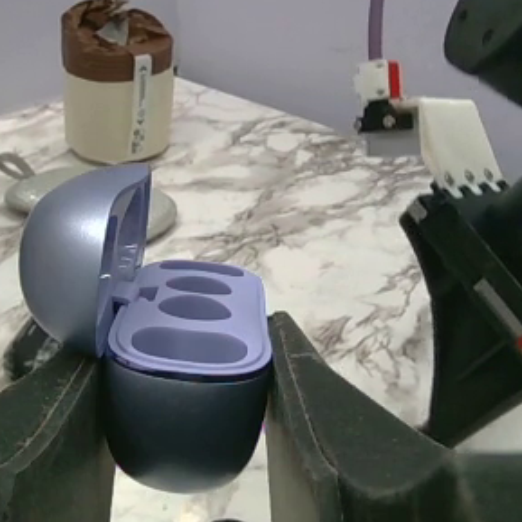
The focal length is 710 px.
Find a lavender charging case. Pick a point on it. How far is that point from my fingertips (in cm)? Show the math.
Where the fingertips would meet: at (193, 331), depth ≈ 14.9 cm
Lavender charging case: at (172, 327), depth ≈ 11.8 cm
Ahead = object depth − fingertip depth = 11.8 − 14.9 = -3.1 cm
Right of the fingertips ≈ -0.2 cm
Down from the fingertips ≈ -0.4 cm
Distance = √(ahead² + right² + down²) = √((-3.1)² + (-0.2)² + (-0.4)²) = 3.1 cm
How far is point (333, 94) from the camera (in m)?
0.858
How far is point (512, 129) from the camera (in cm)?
72.4
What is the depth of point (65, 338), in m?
0.110
